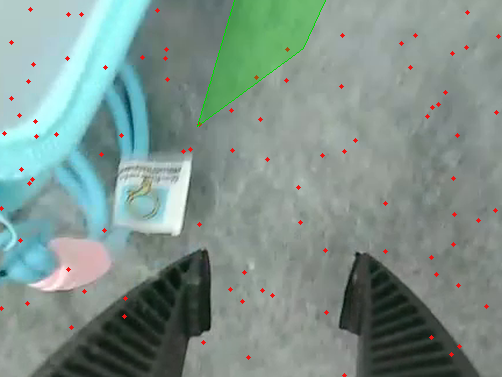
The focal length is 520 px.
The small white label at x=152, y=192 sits 21.5 cm from the camera.
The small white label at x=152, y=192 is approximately 2.9 cm in width.
